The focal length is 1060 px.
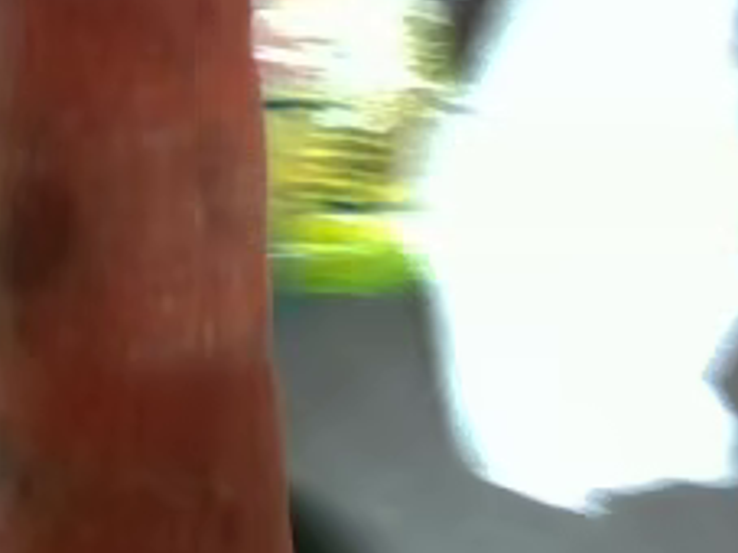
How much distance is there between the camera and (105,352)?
0.072 meters

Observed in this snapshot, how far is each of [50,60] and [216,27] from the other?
0.012 meters

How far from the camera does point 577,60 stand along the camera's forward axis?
239mm

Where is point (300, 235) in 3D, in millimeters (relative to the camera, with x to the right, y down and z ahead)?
(-16, -9, 239)

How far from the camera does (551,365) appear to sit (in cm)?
24.2

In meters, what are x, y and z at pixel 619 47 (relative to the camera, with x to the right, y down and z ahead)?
(0.051, -0.048, 0.240)

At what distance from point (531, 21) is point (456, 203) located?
0.041 meters

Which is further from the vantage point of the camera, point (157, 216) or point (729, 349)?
point (729, 349)

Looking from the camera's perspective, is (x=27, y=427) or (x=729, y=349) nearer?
(x=27, y=427)

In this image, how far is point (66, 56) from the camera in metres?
0.073

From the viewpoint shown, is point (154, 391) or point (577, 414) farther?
point (577, 414)

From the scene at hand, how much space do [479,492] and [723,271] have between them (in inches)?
2.84

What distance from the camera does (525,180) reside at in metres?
0.240

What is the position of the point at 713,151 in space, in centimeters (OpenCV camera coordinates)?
(7.2, -2.7, 24.8)

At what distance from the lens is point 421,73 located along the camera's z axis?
0.805ft

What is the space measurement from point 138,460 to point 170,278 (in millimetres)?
13

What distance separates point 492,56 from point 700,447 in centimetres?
10.0

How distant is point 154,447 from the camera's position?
73mm

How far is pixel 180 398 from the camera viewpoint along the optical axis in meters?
0.074

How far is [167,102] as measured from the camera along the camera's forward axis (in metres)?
0.075

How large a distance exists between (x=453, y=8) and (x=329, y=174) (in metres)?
0.047
